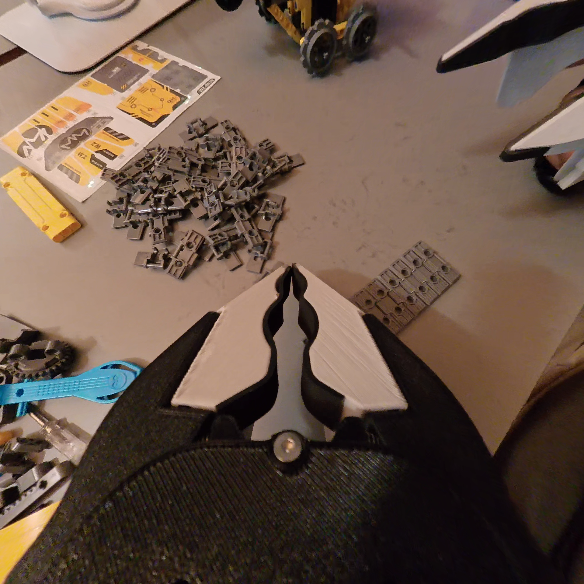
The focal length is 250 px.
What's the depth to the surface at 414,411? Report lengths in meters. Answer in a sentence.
Seen from the camera, the surface at 414,411 lies at a depth of 0.063m.
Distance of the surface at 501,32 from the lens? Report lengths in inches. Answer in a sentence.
Along the camera's viewing axis, the surface at 501,32 is 4.7in out.
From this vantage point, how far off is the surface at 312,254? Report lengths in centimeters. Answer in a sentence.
The camera is separated from the surface at 312,254 by 19.1cm.
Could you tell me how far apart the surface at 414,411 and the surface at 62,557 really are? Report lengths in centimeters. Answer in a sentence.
Between the surface at 414,411 and the surface at 62,557, the distance is 7.4cm.
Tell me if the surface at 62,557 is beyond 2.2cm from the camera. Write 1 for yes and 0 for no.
1
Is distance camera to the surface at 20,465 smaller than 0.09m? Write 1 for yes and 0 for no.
0
